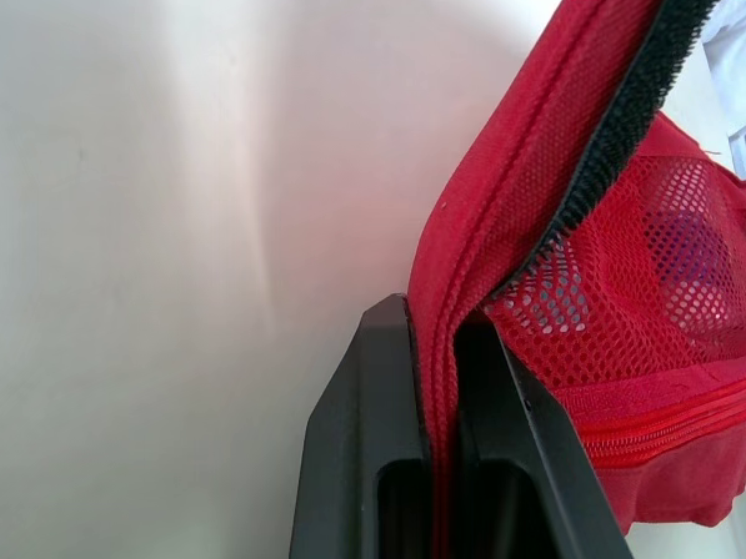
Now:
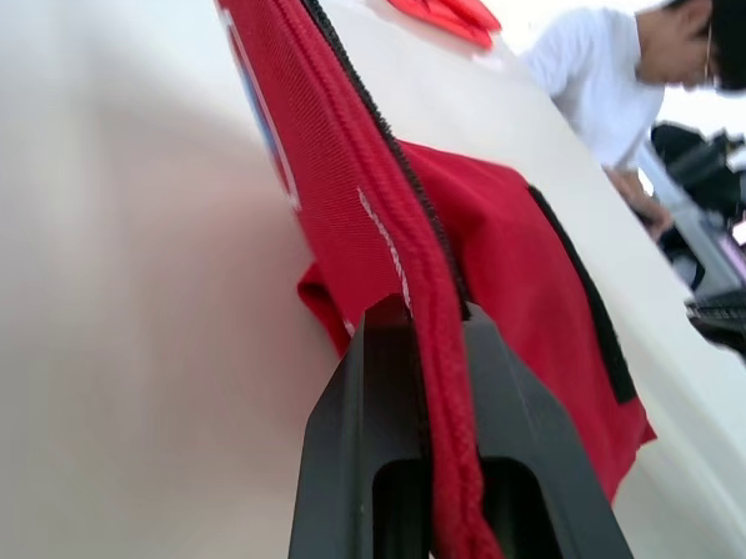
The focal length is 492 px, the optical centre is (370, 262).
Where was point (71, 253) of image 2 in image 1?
[328, 70]
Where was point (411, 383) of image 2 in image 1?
on the gripper
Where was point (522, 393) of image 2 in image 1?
on the gripper
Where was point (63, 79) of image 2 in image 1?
out of view
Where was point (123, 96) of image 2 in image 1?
out of view
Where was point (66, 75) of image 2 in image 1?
out of view
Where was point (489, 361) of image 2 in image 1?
on the gripper
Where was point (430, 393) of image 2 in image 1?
on the gripper
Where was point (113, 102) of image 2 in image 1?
out of view
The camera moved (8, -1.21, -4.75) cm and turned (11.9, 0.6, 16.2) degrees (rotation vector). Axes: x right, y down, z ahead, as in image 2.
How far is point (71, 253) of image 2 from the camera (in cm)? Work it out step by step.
Same point in image 1: (328, 70)
Lens distortion: small
Without the rotation = (328, 70) rotated by (-11.9, -0.6, -16.2) degrees = (290, 198)
Parallax in x = 290 - 71 = 219 px
Pixels from centre = 290 - 370 = -80 px
Depth = (focal length * move right - pixels from centre * move ahead) / parallax = (492 * 8 - (-80) * (-4.75)) / 219 = (3936 - 380) / 219 = 3556 / 219 = 16.2 cm
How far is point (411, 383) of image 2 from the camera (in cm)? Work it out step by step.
Same point in image 1: it moves with the camera, so can't triangulate
Depth by eye ~ 6.6 cm
